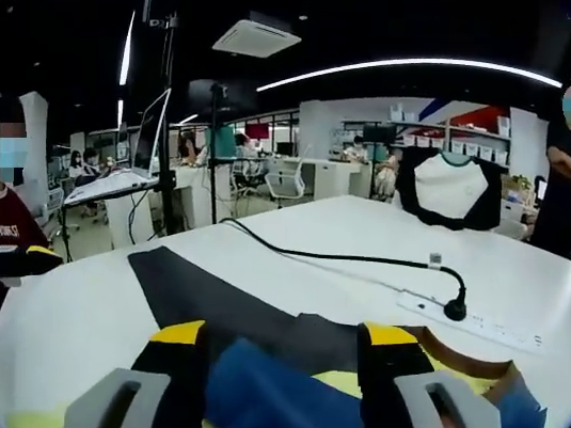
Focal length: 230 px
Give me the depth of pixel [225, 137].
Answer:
1.62 metres
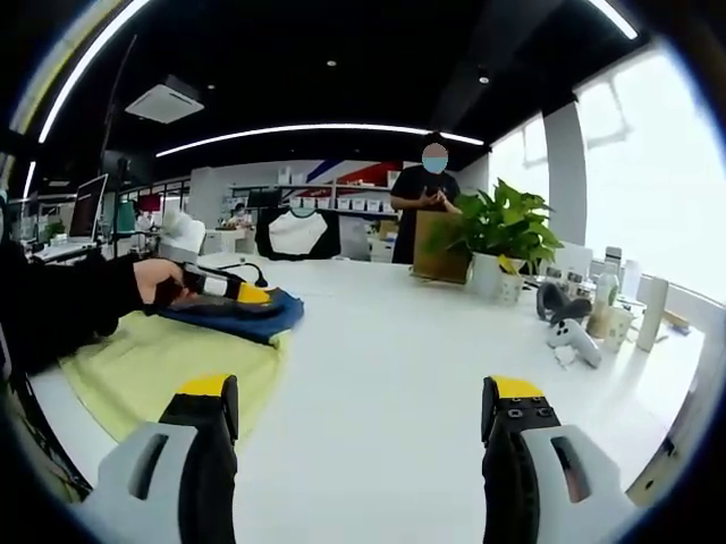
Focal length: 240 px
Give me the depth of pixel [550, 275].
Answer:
0.54 metres
